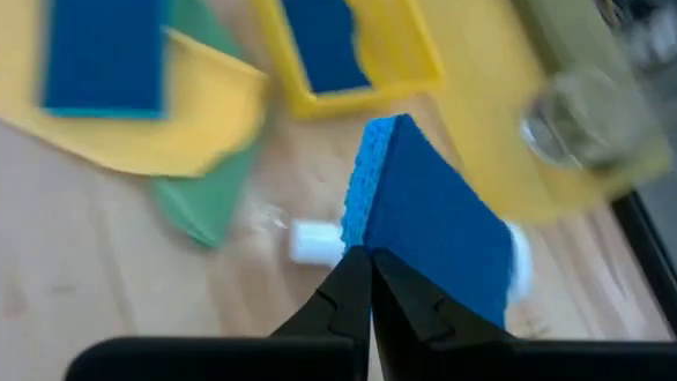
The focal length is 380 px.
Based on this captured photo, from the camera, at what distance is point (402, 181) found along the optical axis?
12.1 centimetres

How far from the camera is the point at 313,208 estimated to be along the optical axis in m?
0.27

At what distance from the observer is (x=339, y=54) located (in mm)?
299

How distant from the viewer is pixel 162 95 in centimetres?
22.5

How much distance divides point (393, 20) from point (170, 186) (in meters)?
0.21

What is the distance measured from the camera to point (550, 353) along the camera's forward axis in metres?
0.04

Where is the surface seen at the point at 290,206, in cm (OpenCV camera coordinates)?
(-3.3, 1.1, 26.1)

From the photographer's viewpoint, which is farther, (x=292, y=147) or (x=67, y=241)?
(x=292, y=147)

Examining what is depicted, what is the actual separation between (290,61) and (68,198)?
15.0cm

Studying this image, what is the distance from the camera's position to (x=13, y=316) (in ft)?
0.61

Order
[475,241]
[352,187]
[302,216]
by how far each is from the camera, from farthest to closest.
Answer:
1. [302,216]
2. [475,241]
3. [352,187]

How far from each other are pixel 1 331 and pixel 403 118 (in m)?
0.22

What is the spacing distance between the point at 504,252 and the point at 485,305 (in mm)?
31

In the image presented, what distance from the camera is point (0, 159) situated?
203 millimetres

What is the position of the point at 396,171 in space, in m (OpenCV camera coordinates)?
(0.018, -0.006, 0.119)

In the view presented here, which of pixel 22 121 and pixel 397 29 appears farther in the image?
pixel 397 29

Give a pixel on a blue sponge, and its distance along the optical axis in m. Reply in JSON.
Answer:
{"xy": [432, 226], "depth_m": 0.133}

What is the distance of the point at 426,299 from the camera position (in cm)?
7.2
